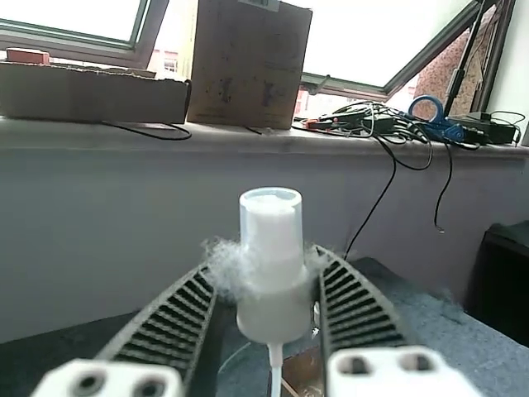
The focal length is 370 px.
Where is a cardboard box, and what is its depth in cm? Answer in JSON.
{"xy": [241, 61], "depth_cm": 54.6}
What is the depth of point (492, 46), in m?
1.244
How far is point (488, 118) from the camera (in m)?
1.113
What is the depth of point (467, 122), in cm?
101.0
